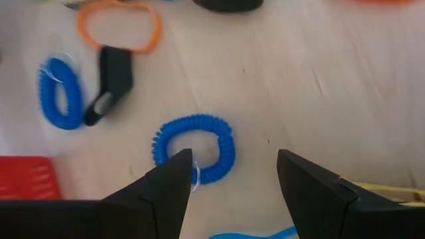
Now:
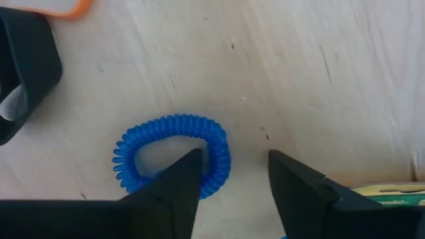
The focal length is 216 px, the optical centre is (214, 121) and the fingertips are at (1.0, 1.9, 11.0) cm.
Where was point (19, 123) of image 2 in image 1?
[102, 115]
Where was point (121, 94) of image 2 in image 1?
[165, 100]
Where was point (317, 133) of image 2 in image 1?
[311, 140]
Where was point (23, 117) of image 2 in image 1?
[105, 111]
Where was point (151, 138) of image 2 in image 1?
[179, 130]
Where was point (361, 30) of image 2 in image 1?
[350, 60]
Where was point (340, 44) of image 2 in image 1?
[331, 70]
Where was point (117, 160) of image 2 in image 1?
[155, 145]
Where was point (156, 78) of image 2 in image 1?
[189, 90]
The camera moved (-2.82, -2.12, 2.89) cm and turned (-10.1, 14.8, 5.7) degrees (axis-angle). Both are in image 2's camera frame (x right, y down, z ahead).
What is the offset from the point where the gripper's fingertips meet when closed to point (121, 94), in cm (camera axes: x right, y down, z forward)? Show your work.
Match in image 1: (165, 100)
Lens distortion: small
Corrected for the turn = (165, 100) rotated by (10.1, -14.8, -5.7) degrees = (94, 65)
Parallax in y = 65 − 94 = -29 px
Pixels from centre = 65 − 121 = -56 px
Depth = (focal length × move down − pixels from centre × move ahead) / parallax = (216 × (-2.12) − (-56) × 2.89) / (-29) = (-457.92 − (-161.84)) / (-29) = -296.08 / (-29) = 10.2 cm
Right of the camera = (x − centre x) × depth / focal length = (121 − 214) × 10.2 / 216 = -4.4 cm
Down from the camera = (y − centre y) × depth / focal length = (94 − 121) × 10.2 / 216 = -1.3 cm
Offset = (right, down, depth) − fingertips = (-4.4, -1.3, 10.2) − (1.0, 1.9, 11.0) = (-5.4, -3.2, -0.8) cm
Between the fingers? no
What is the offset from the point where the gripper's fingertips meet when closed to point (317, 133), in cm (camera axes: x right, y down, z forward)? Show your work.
Match in image 1: (311, 140)
Lens distortion: small
Corrected for the turn = (311, 140) rotated by (10.1, -14.8, -5.7) degrees = (249, 95)
Parallax in x = 249 − 317 = -68 px
Pixels from centre = 249 − 214 = 35 px
Depth = (focal length × move right − pixels from centre × move ahead) / parallax = (216 × (-2.82) − 35 × 2.89) / (-68) = (-609.12 − 101.15) / (-68) = -710.27 / (-68) = 10.4 cm
Right of the camera = (x − centre x) × depth / focal length = (317 − 214) × 10.4 / 216 = 5.0 cm
Down from the camera = (y − centre y) × depth / focal length = (133 − 121) × 10.4 / 216 = 0.6 cm
Offset = (right, down, depth) − fingertips = (5.0, 0.6, 10.4) − (1.0, 1.9, 11.0) = (4.0, -1.3, -0.6) cm
Between the fingers? maybe
